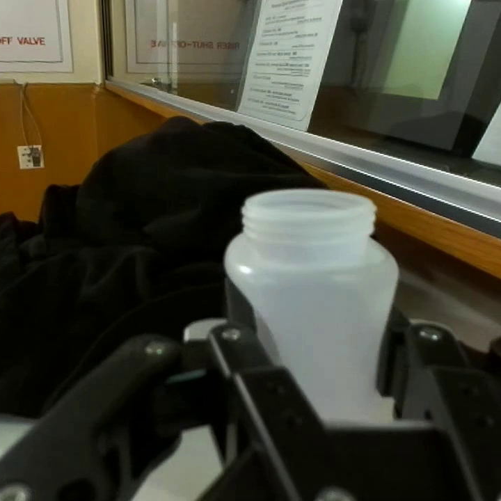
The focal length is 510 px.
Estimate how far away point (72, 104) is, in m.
2.893
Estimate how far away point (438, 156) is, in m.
0.567
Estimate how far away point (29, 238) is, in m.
0.439
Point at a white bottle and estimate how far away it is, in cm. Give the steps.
Location: (313, 277)
Edges: (227, 300), (391, 309)
Size in pixels = sqrt((391 - 227)**2 + (309 - 300)**2) = 164 px
Actual size ~ 4.6 cm
Depth = focal length * actual size / size in pixels = 510 * 4.6 / 164 = 14.3 cm
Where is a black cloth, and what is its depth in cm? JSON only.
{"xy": [147, 223], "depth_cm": 42.2}
